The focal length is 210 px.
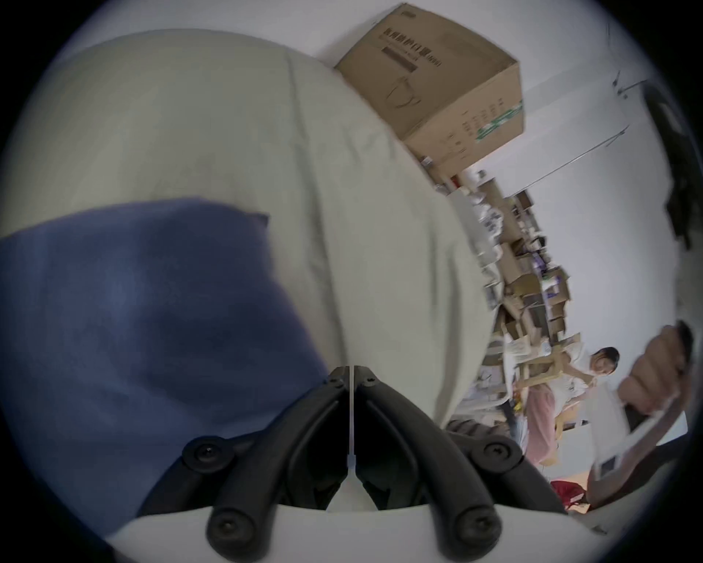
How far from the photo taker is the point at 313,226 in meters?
0.170

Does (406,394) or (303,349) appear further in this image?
(406,394)

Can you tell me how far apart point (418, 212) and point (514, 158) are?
2190mm

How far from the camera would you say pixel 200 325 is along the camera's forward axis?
3.61 inches

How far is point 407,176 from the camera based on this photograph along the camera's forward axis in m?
0.408

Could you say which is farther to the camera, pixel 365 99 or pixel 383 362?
pixel 365 99

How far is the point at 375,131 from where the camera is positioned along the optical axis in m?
0.408

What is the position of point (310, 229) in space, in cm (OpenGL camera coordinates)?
(-3.4, 4.4, -16.6)

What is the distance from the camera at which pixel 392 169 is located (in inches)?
14.07

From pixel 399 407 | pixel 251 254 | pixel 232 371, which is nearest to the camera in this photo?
pixel 399 407

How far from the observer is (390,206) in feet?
0.935

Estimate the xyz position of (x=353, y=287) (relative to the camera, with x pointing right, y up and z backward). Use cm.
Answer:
(0.1, -0.4, -18.0)

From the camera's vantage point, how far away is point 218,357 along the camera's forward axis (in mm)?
93

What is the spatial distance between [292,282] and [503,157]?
243.8cm

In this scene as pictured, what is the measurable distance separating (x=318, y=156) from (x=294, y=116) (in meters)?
0.085

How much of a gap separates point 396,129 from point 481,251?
48.5 cm

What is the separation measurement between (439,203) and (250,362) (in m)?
0.582

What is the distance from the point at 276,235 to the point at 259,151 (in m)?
0.091

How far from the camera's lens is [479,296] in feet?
1.517

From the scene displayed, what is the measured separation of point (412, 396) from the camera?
0.186 m

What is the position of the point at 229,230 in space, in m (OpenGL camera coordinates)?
(-0.079, 0.033, -0.117)

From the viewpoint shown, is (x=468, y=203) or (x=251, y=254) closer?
(x=251, y=254)

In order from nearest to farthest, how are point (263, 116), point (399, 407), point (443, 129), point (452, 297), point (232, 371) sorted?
point (399, 407), point (232, 371), point (263, 116), point (452, 297), point (443, 129)
